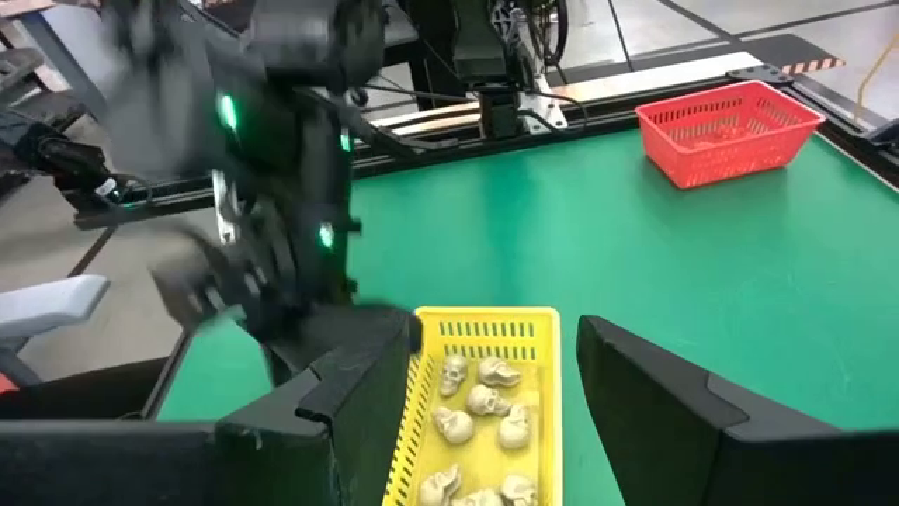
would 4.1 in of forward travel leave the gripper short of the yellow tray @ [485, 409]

yes

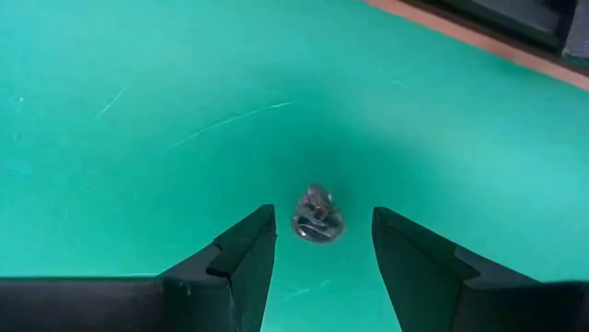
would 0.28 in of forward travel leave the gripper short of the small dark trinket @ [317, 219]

yes

